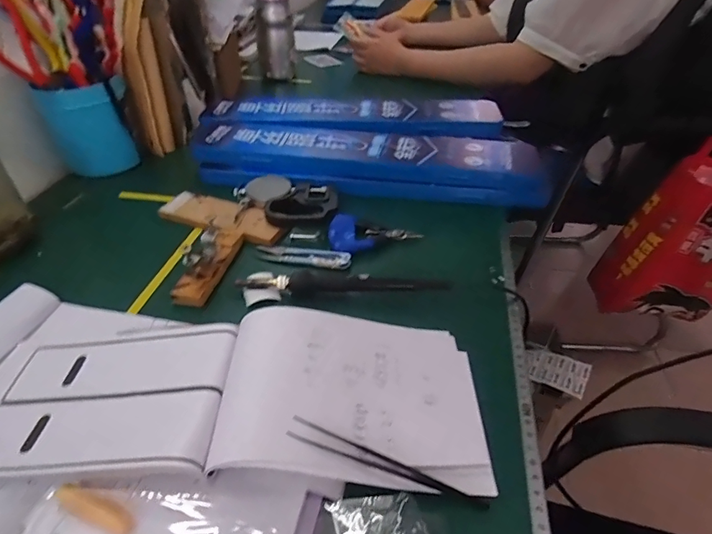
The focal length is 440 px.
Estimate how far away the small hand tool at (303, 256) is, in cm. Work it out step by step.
Edges: (257, 251), (351, 262)
True span parallel to the image plane ≈ 9.9 cm
Span in the image = √((351 − 257)² + (262 − 251)²) = 95 px
Distance = focal length × true span / span in the image = 440 × 9.9 / 95 = 45.9 cm
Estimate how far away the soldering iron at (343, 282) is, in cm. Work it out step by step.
Edges: (236, 282), (449, 282)
True span parallel to the image plane ≈ 20.1 cm
Span in the image = 449 − 236 = 213 px
Distance = focal length × true span / span in the image = 440 × 20.1 / 213 = 41.5 cm
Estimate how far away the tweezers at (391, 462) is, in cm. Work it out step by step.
Edges: (293, 419), (489, 505)
True span parallel to the image plane ≈ 13.5 cm
Span in the image = √((489 − 293)² + (505 − 419)²) = 214 px
Distance = focal length × true span / span in the image = 440 × 13.5 / 214 = 27.8 cm
